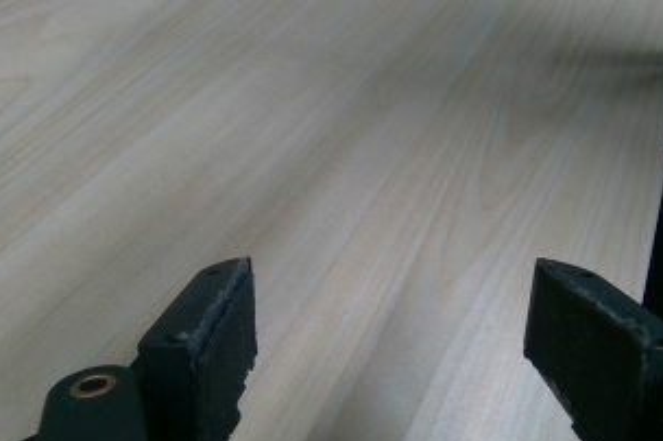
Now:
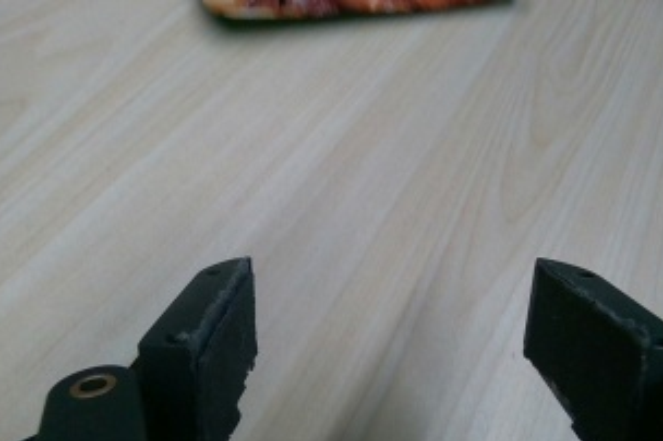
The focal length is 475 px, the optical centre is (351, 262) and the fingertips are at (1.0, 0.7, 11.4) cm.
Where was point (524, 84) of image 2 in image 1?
[503, 84]
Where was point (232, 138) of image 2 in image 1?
[229, 122]
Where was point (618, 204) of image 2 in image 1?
[586, 197]
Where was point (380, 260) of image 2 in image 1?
[367, 239]
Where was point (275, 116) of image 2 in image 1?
[271, 104]
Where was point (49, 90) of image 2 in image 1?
[53, 69]
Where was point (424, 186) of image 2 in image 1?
[409, 174]
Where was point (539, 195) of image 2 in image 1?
[515, 186]
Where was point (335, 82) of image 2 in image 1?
[328, 75]
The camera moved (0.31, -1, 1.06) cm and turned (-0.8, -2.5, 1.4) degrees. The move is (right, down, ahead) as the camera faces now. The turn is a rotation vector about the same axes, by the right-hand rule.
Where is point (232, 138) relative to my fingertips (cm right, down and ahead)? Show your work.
Same point in image 1: (229, 122)
Lens distortion: small
Corrected for the turn = (229, 122) rotated by (0.8, 2.5, -1.4) degrees = (247, 119)
Disparity in y = 119 - 138 = -19 px
Pixels from centre = 119 - 262 = -143 px
Depth = (focal length * move down - pixels from centre * move ahead) / disparity = (475 * (-1) - (-143) * 1.06) / (-19) = (-475 - (-151.58)) / (-19) = -323.42 / (-19) = 17.0 cm
Right of the camera = (x - centre x) * depth / focal length = (232 - 351) * 17.0 / 475 = -4.3 cm
Down from the camera = (y - centre y) * depth / focal length = (138 - 262) * 17.0 / 475 = -4.4 cm
Offset = (right, down, depth) - fingertips = (-4.3, -4.4, 17.0) - (1.0, 0.7, 11.4) = (-5.3, -5.1, 5.6) cm
Is that point where the fingertips would close? no
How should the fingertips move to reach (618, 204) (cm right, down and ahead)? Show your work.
Same point in image 1: (586, 197)
Lens distortion: small
Corrected for the turn = (586, 197) rotated by (0.8, 2.5, -1.4) degrees = (611, 183)
Disparity in y = 183 - 204 = -21 px
Pixels from centre = 183 - 262 = -79 px
Depth = (focal length * move down - pixels from centre * move ahead) / disparity = (475 * (-1) - (-79) * 1.06) / (-21) = (-475 - (-83.74)) / (-21) = -391.26 / (-21) = 18.6 cm
Right of the camera = (x - centre x) * depth / focal length = (618 - 351) * 18.6 / 475 = 10.5 cm
Down from the camera = (y - centre y) * depth / focal length = (204 - 262) * 18.6 / 475 = -2.3 cm
Offset = (right, down, depth) - fingertips = (10.5, -2.3, 18.6) - (1.0, 0.7, 11.4) = (9.5, -3.0, 7.2) cm
Is that point where the fingertips would close? no
